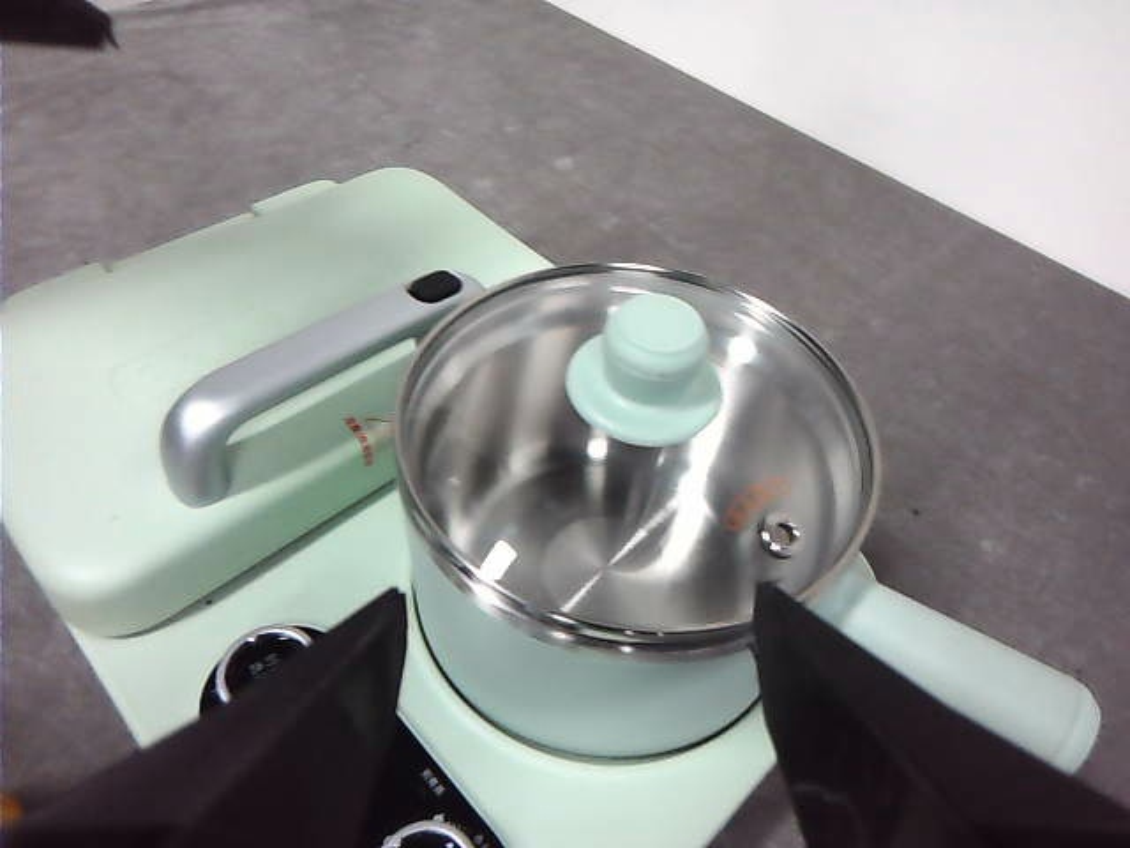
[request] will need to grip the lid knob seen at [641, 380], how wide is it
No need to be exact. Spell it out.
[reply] Four centimetres
